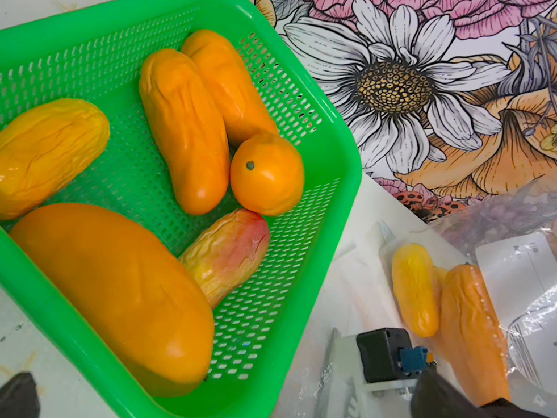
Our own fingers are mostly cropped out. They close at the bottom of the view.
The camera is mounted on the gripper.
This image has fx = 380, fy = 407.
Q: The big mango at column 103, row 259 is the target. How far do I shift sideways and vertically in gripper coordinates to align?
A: left: 8 cm / down: 6 cm
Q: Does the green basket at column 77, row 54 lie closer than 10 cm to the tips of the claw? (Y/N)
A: N
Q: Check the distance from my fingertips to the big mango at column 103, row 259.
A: 17 cm
